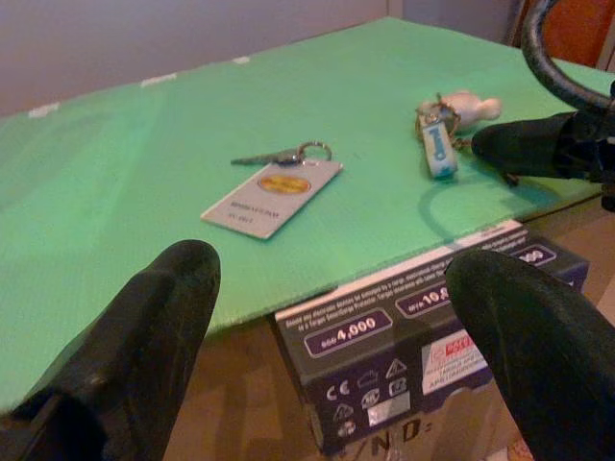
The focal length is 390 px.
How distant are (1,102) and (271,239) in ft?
2.151

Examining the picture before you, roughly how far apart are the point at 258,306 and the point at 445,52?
14.80 inches

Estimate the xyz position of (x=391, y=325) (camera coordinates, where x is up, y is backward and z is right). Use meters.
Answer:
(-0.039, -0.157, 0.034)

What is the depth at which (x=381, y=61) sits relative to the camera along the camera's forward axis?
16.79 inches

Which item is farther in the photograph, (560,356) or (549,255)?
(549,255)

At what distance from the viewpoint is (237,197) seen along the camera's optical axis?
0.242m

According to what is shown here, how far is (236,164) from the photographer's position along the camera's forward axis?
0.280 meters

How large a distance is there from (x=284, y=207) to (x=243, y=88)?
0.251m

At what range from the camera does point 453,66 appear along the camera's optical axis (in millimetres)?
382

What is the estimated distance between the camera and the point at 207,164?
0.287 meters

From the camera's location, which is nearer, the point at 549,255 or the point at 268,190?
the point at 549,255

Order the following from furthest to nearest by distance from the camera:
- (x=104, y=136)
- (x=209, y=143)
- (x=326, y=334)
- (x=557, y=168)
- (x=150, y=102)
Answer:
(x=150, y=102)
(x=104, y=136)
(x=209, y=143)
(x=557, y=168)
(x=326, y=334)

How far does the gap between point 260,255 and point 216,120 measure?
0.204 m

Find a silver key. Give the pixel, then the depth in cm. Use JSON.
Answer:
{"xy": [279, 156], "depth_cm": 27.1}

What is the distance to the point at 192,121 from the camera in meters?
0.367

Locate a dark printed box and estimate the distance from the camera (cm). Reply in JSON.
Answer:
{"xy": [413, 355], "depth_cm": 15.6}

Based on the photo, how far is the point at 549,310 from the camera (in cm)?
6.5

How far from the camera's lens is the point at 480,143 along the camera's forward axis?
0.230 m

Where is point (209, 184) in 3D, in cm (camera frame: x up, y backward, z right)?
(3.0, -26.3, -6.7)
